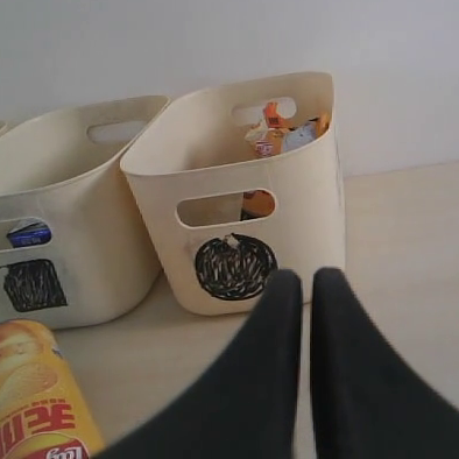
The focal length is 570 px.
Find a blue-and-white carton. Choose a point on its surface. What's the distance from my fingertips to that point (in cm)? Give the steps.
Where the fingertips would meet: pixel (308, 310), depth ≈ 12.0 cm
Blue-and-white carton: pixel (28, 235), depth ≈ 47.7 cm
Ahead = object depth - fingertip depth = 47.7 - 12.0 = 35.7 cm
Right of the fingertips ≈ -23.2 cm
Down from the fingertips ≈ 3.3 cm
Straight-line distance = √(ahead² + right² + down²) = √(35.7² + (-23.2)² + 3.3²) = 42.7 cm
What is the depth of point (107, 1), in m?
0.63
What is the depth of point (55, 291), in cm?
49.6
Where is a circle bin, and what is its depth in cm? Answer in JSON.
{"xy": [290, 191], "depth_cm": 44.1}
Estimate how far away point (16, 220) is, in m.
0.47
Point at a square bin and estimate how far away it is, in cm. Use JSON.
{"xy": [92, 238], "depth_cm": 48.4}
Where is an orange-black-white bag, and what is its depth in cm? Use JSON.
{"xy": [279, 140], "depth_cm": 51.5}
